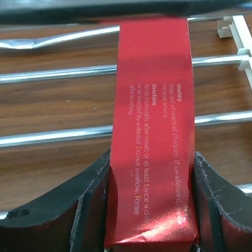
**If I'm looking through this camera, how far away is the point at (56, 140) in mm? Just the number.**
221

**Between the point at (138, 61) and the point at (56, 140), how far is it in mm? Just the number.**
98

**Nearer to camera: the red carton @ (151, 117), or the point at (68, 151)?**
red carton @ (151, 117)

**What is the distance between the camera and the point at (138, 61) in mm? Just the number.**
154

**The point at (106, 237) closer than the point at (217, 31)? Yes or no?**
Yes

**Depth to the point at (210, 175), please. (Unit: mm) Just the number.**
109

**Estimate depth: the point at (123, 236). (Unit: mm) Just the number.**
112

